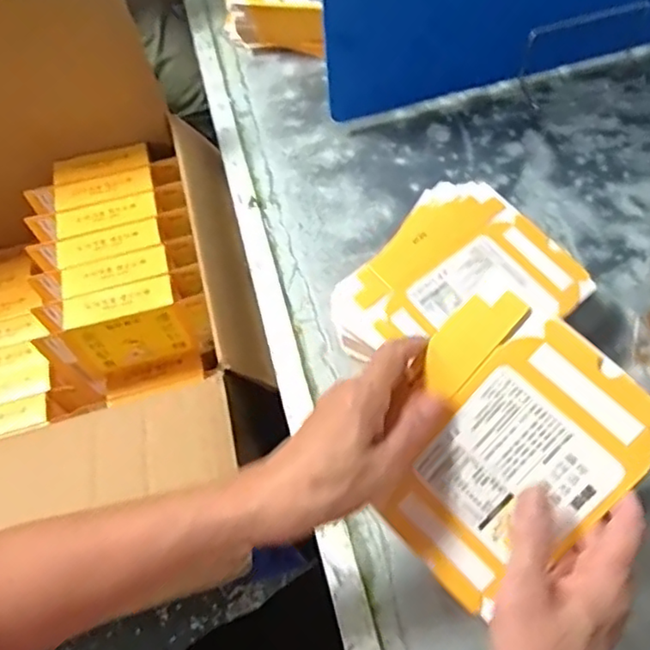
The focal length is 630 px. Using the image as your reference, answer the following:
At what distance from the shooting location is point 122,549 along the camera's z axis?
0.351 meters

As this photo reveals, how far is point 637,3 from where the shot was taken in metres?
0.652

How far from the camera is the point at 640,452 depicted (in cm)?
33.9

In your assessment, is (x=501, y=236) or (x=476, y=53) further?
(x=476, y=53)

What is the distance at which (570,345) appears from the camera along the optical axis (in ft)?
1.155

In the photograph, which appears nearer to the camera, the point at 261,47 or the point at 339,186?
the point at 339,186

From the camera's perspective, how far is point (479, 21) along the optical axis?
0.628 m

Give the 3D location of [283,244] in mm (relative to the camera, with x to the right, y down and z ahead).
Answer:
(-41, -84, 641)

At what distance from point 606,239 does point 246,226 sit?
0.366m

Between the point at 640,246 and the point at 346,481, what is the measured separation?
0.420 meters

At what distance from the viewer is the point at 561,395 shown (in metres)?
0.357

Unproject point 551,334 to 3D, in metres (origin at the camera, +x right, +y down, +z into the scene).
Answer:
(0.132, 0.005, 0.356)

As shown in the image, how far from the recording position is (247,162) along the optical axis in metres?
0.700

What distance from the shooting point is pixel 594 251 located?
1.968 ft

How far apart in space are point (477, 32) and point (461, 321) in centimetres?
41.2

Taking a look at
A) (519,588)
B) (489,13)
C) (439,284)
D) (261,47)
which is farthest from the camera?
(261,47)

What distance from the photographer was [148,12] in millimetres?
930

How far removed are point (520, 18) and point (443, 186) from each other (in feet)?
0.741

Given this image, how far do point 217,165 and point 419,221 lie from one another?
0.259 meters

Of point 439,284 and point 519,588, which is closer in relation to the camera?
point 519,588

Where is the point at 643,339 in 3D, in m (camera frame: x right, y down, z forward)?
(0.282, 0.012, 0.537)

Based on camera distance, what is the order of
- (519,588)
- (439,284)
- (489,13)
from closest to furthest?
1. (519,588)
2. (439,284)
3. (489,13)

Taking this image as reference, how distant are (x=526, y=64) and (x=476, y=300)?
0.450 m
